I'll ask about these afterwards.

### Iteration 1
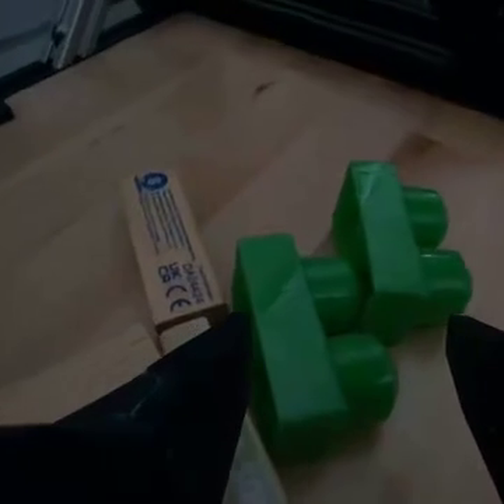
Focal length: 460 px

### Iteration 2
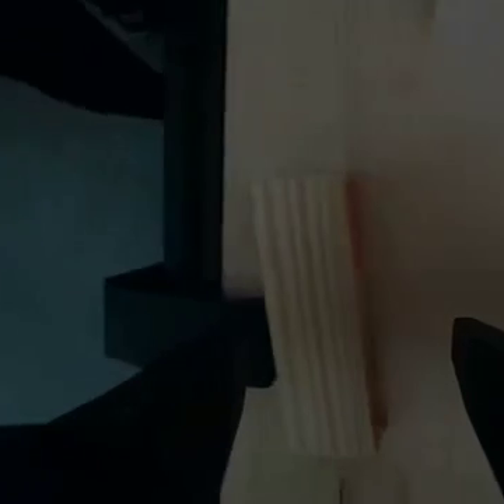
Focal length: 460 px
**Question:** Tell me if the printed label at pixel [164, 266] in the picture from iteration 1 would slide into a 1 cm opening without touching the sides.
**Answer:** nope

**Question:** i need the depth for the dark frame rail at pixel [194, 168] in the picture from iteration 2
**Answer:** About 14.2 cm.

